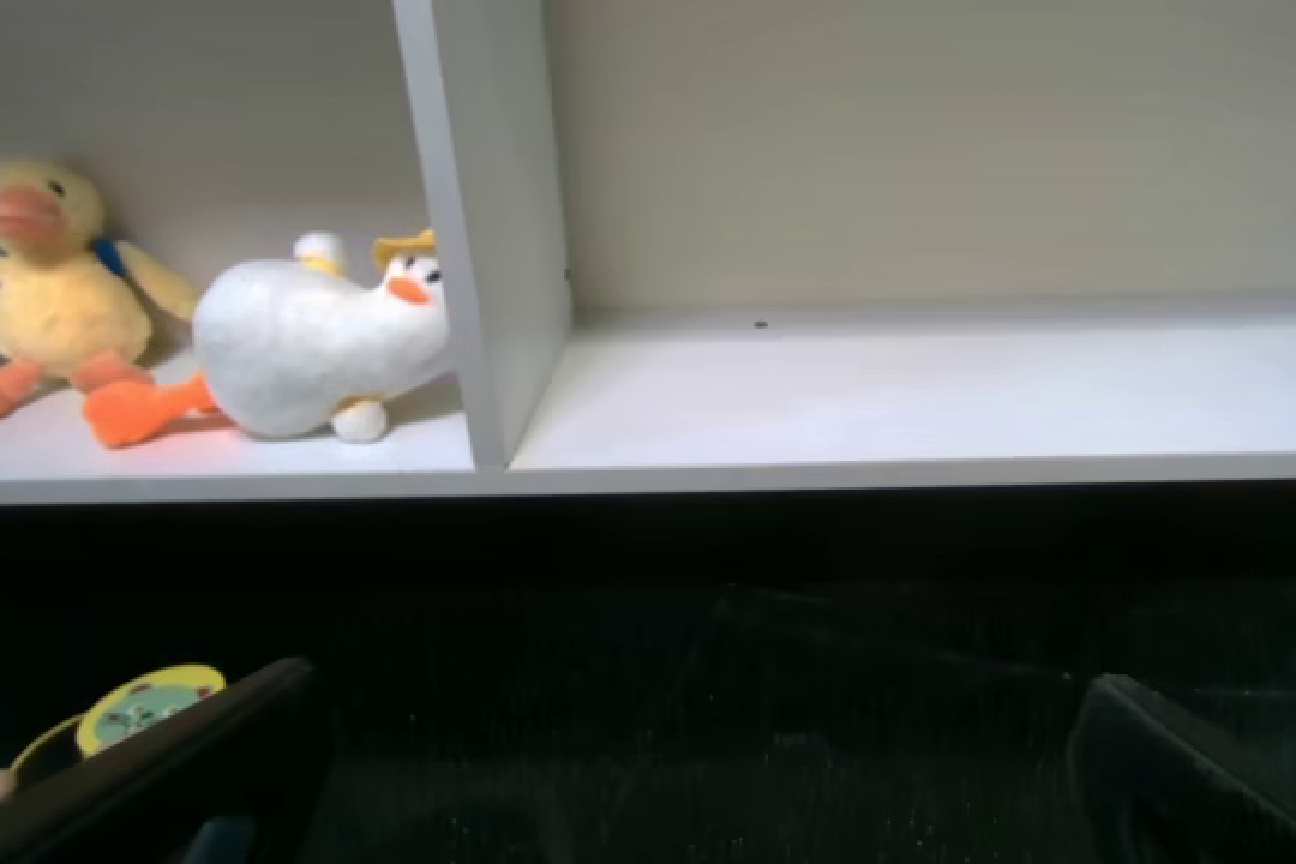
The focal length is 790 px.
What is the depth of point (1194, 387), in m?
0.37
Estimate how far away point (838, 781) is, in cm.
29.2
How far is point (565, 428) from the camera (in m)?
0.35
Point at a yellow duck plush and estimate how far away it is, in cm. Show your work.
Pixel: (68, 315)
Edges: (67, 171), (67, 380)
Apparent size = 380 - 171 = 209 px
Physical size ≈ 10.7 cm
Distance from the camera = focal length × physical size / apparent size = 790 × 10.7 / 209 = 40.4 cm
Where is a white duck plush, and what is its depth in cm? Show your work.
Pixel: (313, 344)
Edges: (265, 263), (269, 436)
Apparent size = √((269 - 265)² + (436 - 263)²) = 173 px
Physical size ≈ 7.5 cm
Distance from the camera = focal length × physical size / apparent size = 790 × 7.5 / 173 = 34.2 cm
